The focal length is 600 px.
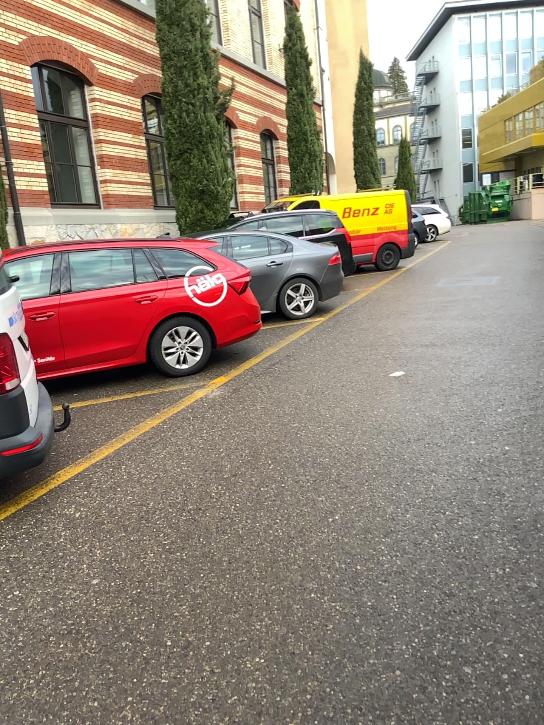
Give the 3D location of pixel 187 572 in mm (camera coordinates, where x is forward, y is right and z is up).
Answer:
(2721, -379, -984)

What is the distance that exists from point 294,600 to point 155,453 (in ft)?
6.22

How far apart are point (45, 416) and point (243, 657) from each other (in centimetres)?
199

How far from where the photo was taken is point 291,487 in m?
3.48

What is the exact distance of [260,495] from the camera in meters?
3.40

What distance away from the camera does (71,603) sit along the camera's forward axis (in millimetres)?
2562

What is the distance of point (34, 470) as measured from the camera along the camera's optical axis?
3.91 m

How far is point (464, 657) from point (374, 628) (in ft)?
1.09

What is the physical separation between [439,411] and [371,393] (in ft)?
2.21

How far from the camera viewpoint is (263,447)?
409 centimetres

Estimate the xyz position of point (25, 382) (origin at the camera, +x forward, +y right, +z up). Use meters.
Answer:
(3.44, -1.40, -0.16)

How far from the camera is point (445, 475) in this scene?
3449mm

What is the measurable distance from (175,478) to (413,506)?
145cm

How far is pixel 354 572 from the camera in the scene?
103 inches

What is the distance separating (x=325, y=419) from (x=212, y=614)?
89.9 inches

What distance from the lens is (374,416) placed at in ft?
14.8

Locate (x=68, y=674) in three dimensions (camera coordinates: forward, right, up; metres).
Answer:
(2.15, -0.73, -1.14)

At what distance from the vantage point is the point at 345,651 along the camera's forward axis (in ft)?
7.05

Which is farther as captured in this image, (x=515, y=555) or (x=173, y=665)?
(x=515, y=555)
